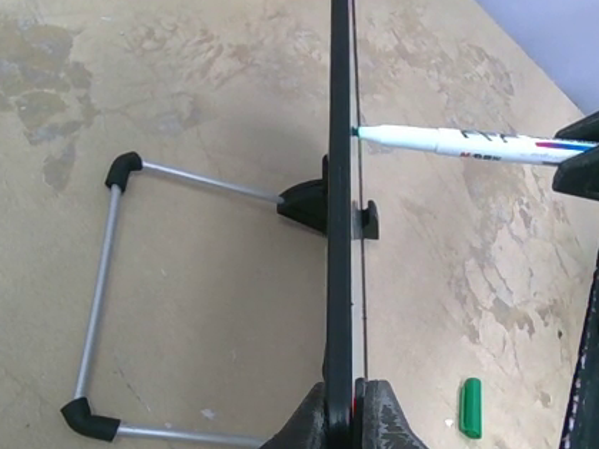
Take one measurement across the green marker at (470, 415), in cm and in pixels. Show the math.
True size ≈ 4.1 cm
Edges: (470, 378), (470, 438)
Apparent size = 438 - 378 = 60 px
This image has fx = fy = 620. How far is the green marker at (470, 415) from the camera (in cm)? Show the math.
Depth = focal length * true size / apparent size = 620 * 4.1 / 60 = 42.4 cm
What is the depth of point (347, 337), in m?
0.134
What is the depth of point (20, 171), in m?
0.307
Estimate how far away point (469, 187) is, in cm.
54.4
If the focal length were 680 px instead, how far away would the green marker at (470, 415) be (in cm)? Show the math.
Depth = focal length * true size / apparent size = 680 * 4.1 / 60 = 46.5 cm
